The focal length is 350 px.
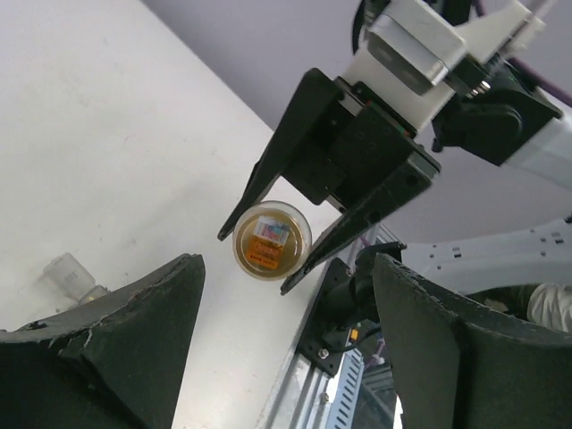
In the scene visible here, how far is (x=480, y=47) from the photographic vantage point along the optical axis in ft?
0.523

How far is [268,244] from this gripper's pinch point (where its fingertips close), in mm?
40

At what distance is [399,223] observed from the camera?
2.541ft

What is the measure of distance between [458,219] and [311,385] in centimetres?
47.2

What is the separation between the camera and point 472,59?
16.2cm

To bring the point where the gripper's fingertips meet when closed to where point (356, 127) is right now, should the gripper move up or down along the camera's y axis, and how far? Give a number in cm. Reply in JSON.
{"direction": "up", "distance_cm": 7.4}

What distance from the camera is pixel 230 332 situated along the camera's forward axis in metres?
0.417

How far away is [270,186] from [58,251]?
0.806 ft

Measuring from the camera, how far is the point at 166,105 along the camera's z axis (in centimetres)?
54.9

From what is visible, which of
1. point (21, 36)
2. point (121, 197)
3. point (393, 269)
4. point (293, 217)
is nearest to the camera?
point (393, 269)

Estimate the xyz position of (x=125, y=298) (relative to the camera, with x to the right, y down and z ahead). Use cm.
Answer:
(-4.3, 2.1, 9.2)

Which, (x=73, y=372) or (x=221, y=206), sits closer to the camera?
(x=73, y=372)

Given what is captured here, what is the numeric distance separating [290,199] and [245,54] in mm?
311

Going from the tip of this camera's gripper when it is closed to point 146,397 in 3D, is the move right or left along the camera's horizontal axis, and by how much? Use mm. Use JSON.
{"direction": "left", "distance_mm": 37}

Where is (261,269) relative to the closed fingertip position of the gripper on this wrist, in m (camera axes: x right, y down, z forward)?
(-0.014, 0.010, 0.040)

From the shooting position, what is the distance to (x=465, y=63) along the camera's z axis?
162 millimetres

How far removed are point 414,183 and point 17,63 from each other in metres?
0.488

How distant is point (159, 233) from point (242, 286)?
125 mm

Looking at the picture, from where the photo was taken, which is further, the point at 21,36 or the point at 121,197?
the point at 21,36

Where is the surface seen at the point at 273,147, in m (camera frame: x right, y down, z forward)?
(-0.008, -0.045, 0.224)

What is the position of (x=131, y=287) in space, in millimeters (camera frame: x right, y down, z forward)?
(-45, 20, 102)

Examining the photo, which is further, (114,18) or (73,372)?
(114,18)

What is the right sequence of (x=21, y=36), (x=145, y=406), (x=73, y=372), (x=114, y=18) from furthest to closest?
(x=114, y=18) > (x=21, y=36) > (x=145, y=406) > (x=73, y=372)

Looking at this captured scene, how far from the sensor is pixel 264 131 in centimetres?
68.3

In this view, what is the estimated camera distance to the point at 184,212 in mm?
465

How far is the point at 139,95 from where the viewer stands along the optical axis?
0.524m

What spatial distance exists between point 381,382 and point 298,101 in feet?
1.560
